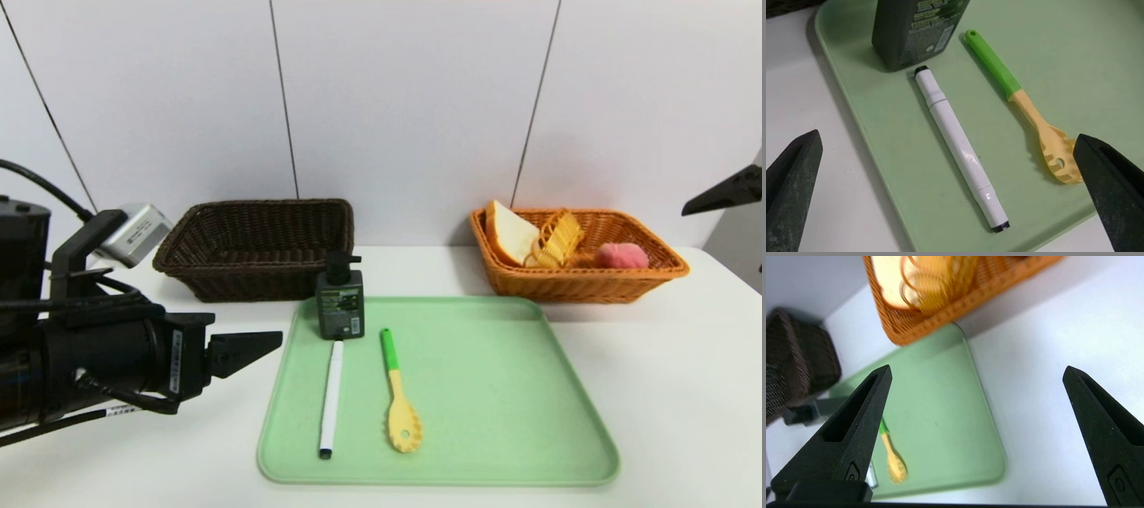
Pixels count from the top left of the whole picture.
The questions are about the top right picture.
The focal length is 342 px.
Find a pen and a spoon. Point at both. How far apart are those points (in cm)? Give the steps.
Pen: pixel (960, 147), depth ≈ 27.9 cm
Spoon: pixel (1021, 104), depth ≈ 30.9 cm
Difference in the image plane ≈ 7.1 cm
Depth difference = 30.9 - 27.9 = 3.0 cm
Straight-line distance = sqrt(difference in the image plane^2 + depth difference^2) = sqrt(7.1^2 + 3.0^2) = 7.7 cm
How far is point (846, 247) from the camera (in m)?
0.247
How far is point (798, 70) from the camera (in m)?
0.284
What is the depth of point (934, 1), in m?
0.231
